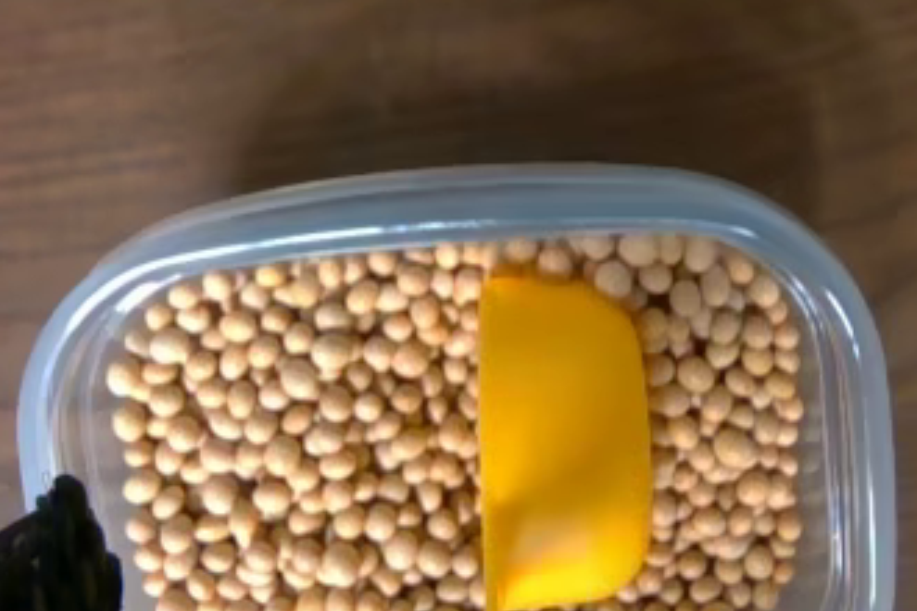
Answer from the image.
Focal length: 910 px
- State the lateral offset of the scoop seen at (562,381) with respect to the gripper tips.
- Right 0.5 centimetres.
- If the hand keeps moving straight where it points, how far until the fingertips are level with the scoop seen at (562,381)?
- About 6.7 centimetres.
